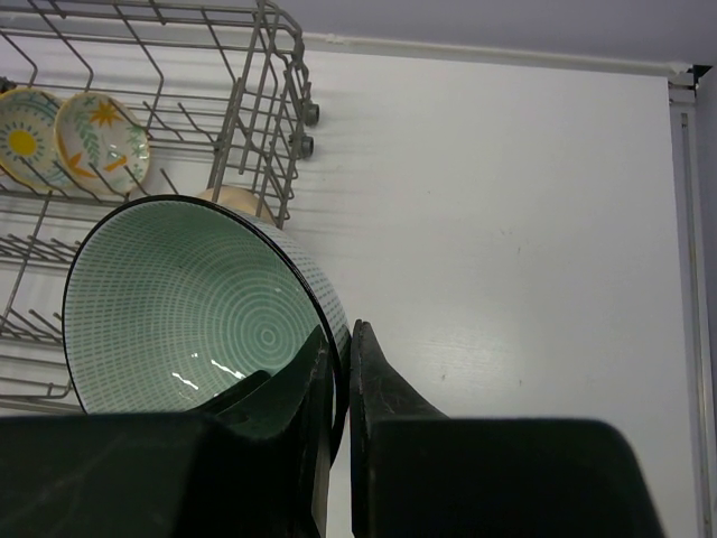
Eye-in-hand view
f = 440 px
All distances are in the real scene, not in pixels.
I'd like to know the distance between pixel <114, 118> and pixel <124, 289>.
0.494 m.
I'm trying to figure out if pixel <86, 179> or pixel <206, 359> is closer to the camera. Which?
Pixel <206, 359>.
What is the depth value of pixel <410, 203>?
0.590 m.
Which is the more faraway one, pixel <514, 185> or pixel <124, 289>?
Pixel <514, 185>.
